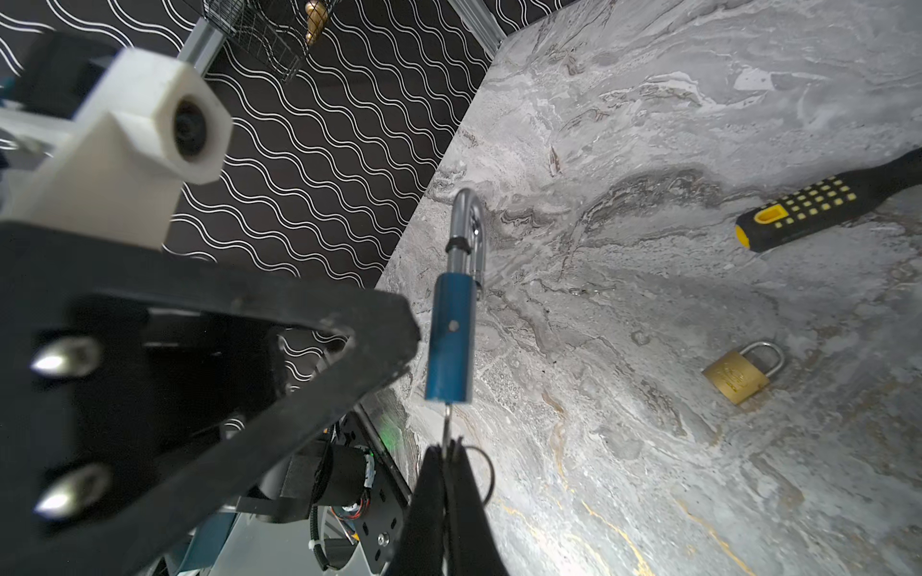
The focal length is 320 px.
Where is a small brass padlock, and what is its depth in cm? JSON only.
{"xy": [737, 378], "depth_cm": 20.3}
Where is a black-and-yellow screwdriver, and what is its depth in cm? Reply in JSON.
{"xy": [789, 222], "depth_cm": 20.4}
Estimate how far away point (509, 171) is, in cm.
47.4
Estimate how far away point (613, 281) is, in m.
0.297
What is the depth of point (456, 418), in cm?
36.1
